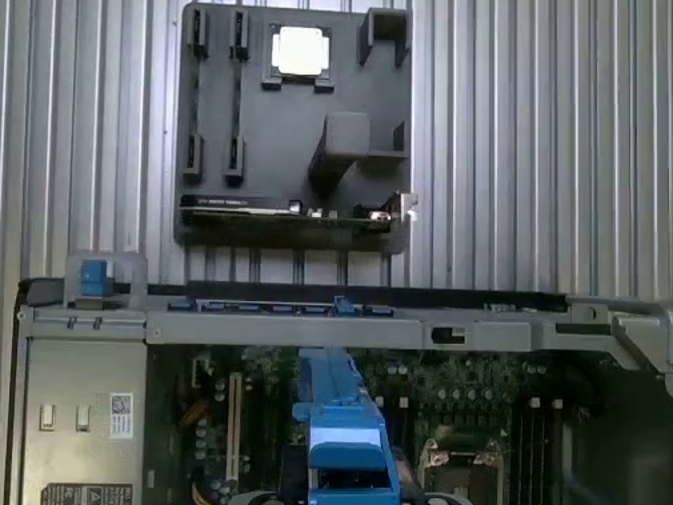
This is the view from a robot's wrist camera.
**Question:** How far are the blue rail @ (345, 460) and the surface at (533, 160) from each other? (Unit: cm) Digits only.
**Answer:** 45.3

**Question:** Could you work out the distance between the surface at (585, 11) and the surface at (165, 395)? (Unit: cm) Digits only.
**Answer:** 51.1

**Question:** Say whether the blue rail @ (345, 460) is located less than 20cm from the camera that shot this.
**Answer:** Yes.

**Question:** More than 110cm between the camera and the surface at (521, 401)?
**Answer:** No.

**Question:** How far does the camera sit from the surface at (533, 160)? (Unit: cm) Digits only.
**Answer:** 50.3

**Question:** How long would a straight line from the surface at (215, 501) to the surface at (521, 401) be? (Unit: cm) Digits only.
**Answer:** 27.4

**Question:** the camera and the surface at (465, 97) more than 90cm apart?
**Answer:** No.

